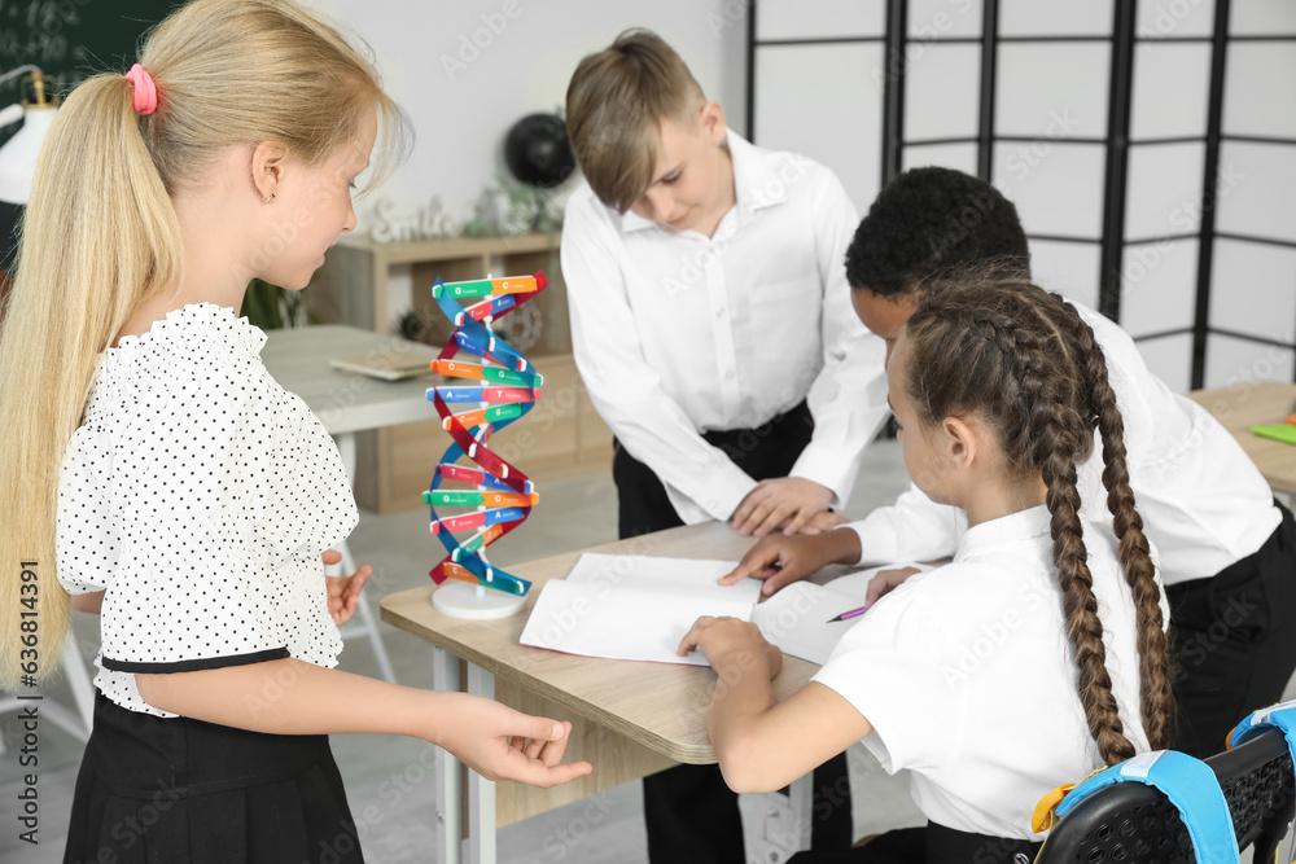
Tell me how far into the scene the open notebook sits, measured from the camera.
Answer: Looking through the camera, the open notebook is about 1.91 m away.
Tell me how far into the scene the white dress shirt at (x=1163, y=479) sits, measured from the camera.
Answer: Looking through the camera, the white dress shirt at (x=1163, y=479) is about 1.95 m away.
Tell me how far into the scene the white model stand sits, measured from the camera.
Answer: Looking through the camera, the white model stand is about 1.95 m away.
Tell me how far into the scene the surface at (x=786, y=408) sits, measured from the camera.
Answer: Looking through the camera, the surface at (x=786, y=408) is about 2.50 m away.
Tell me how far into the scene the dna molecule model sits, measured from the camera.
Answer: Looking through the camera, the dna molecule model is about 1.95 m away.
Tell me how far into the scene the white polka dot blouse sits, measured from the camera.
Answer: Looking through the camera, the white polka dot blouse is about 1.41 m away.
What distance separates the surface at (x=636, y=345) from the camera?
Answer: Measured from the camera, the surface at (x=636, y=345) is 2.42 m away.
